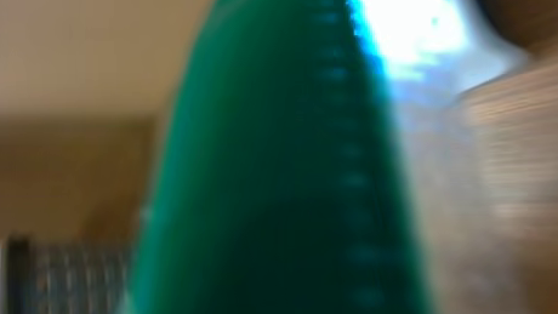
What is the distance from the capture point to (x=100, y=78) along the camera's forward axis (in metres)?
0.626

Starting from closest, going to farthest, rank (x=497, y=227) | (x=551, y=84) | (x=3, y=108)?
(x=551, y=84)
(x=497, y=227)
(x=3, y=108)

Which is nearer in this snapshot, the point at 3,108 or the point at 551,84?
the point at 551,84

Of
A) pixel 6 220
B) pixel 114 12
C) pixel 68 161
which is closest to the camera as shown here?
pixel 114 12

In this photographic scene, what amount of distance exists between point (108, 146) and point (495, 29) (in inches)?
35.19

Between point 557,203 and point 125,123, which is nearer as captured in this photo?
point 557,203

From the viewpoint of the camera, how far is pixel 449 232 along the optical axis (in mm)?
277

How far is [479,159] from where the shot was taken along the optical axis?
0.255 m

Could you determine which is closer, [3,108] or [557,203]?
[557,203]

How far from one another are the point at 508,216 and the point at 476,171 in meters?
0.034

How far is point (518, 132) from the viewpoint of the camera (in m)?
0.233

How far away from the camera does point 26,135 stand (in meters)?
0.870

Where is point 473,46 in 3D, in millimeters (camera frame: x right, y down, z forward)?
(105, -60, 206)

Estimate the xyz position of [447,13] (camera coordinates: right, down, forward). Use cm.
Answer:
(9.0, -7.7, 20.4)

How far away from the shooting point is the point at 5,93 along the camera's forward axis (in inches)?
25.49

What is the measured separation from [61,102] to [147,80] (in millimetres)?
189

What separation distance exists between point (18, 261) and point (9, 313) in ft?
0.202

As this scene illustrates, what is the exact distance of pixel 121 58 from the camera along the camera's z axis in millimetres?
557

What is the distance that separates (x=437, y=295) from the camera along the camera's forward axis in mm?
287

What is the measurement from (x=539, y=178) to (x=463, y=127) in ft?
0.185

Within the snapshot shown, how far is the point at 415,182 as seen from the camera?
0.299 metres

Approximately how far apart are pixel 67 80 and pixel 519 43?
622 millimetres

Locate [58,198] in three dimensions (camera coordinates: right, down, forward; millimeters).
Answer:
(-488, 91, 890)
